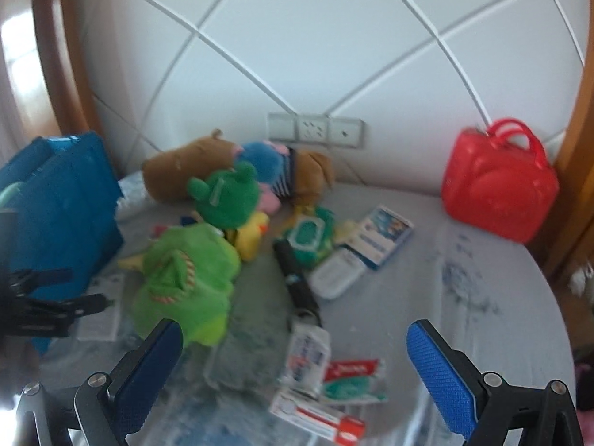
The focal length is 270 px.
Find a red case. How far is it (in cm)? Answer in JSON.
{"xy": [500, 187], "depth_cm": 47.8}
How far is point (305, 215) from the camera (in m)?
0.585
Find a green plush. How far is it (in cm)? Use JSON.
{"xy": [225, 199], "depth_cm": 43.0}
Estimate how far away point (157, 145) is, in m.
0.752
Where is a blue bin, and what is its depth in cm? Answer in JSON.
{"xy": [66, 201], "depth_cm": 32.7}
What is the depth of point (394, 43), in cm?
45.3
